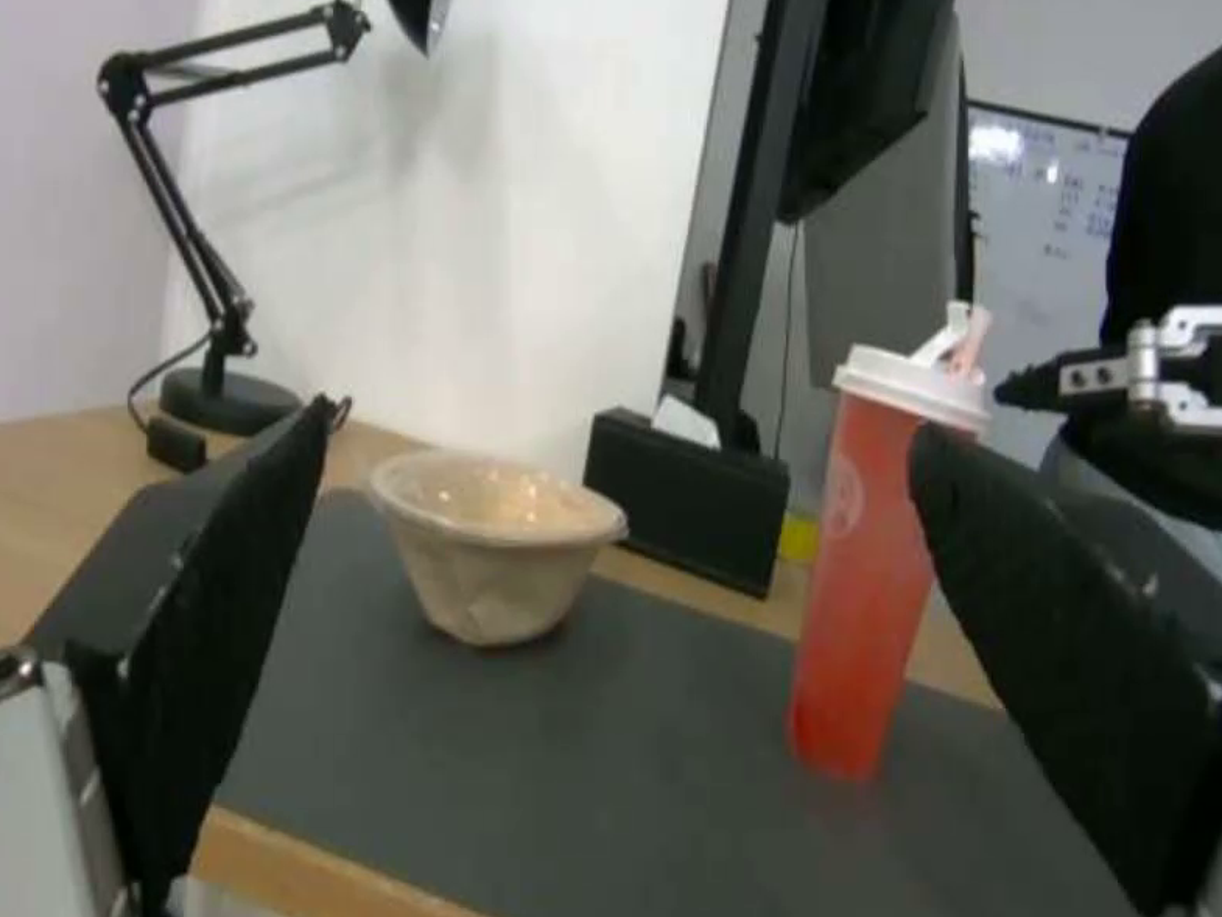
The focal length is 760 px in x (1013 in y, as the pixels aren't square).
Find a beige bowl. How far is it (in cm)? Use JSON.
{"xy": [497, 537], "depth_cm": 42.9}
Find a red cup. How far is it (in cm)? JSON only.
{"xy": [870, 573], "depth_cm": 42.8}
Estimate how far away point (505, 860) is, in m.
0.32
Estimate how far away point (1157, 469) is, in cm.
110.6
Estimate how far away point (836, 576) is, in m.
0.44
